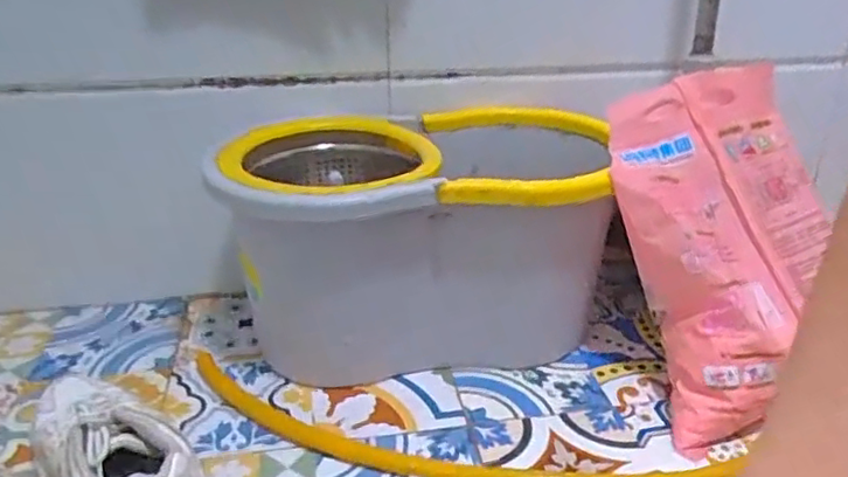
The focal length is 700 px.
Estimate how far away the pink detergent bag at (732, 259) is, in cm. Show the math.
Edges: (677, 77), (760, 422)
Actual size ≈ 34.9 cm
Size in the image = √((760 - 677)² + (422 - 77)²) = 355 px
Distance = focal length · actual size / size in the image = 700 · 34.9 / 355 = 68.8 cm
